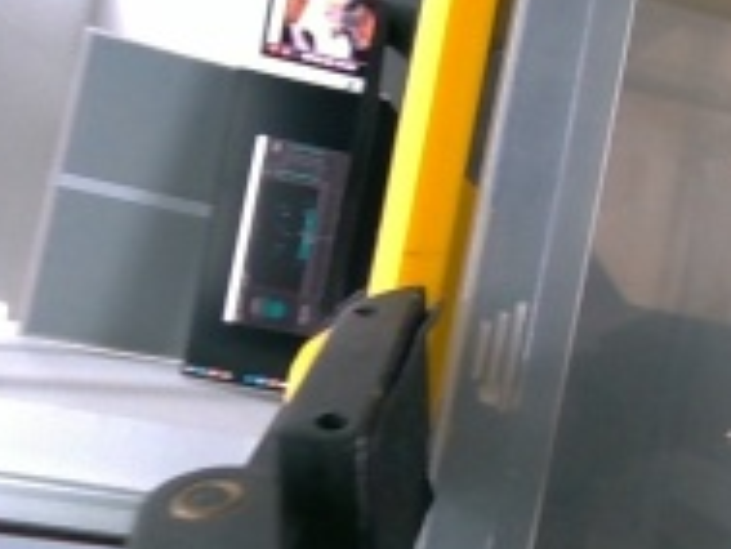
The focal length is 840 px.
Is it more than 3.8 m from the camera to the point at (241, 172)?

no

Estimate how far from the lens the point at (75, 210) is. I need it in m.

About 1.83 m from the camera.

Tell me the distance from the camera to the dark cabinet near (179, 230). I need it in m.

The camera is 1.81 m from the dark cabinet near (179, 230).

Report the depth value at the yellow organizer near (446, 90). I need it in m.

Depth: 0.11 m.

Give the depth of the point at (102, 543) relative to the camera. I need it in m.

It's roughly 1.24 m from the lens.

Between the point at (334, 110) and the point at (469, 334), which is further from where the shot was taken?

Probably the point at (334, 110).

Any idea how far the dark cabinet near (179, 230) is from the yellow organizer near (446, 90) (m)?

About 1.75 m, straight-line.

